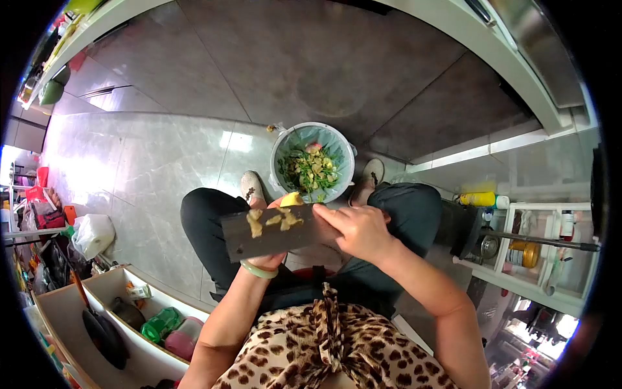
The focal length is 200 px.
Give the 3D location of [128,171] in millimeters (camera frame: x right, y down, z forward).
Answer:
(-1072, -133, 868)

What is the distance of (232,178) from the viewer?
848 mm

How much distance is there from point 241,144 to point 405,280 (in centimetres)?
82.6

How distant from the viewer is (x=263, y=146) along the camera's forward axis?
0.85 meters

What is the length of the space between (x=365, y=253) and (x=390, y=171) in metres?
0.68

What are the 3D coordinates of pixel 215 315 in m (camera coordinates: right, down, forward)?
(-0.156, 0.219, 0.284)

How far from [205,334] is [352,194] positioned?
2.439ft

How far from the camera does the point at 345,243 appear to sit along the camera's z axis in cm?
29.9

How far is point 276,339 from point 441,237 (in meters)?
1.06

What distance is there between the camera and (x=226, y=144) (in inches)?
34.14

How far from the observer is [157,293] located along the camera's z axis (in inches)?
29.91

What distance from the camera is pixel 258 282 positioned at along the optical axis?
0.33 m

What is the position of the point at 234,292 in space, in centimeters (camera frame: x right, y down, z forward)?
(-12.0, 17.4, 30.3)

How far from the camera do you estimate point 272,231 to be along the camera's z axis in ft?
0.93

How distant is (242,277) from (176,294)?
79.0cm

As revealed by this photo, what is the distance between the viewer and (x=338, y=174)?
701mm

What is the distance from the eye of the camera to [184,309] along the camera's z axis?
2.552 feet

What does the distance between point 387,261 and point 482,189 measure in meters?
0.87
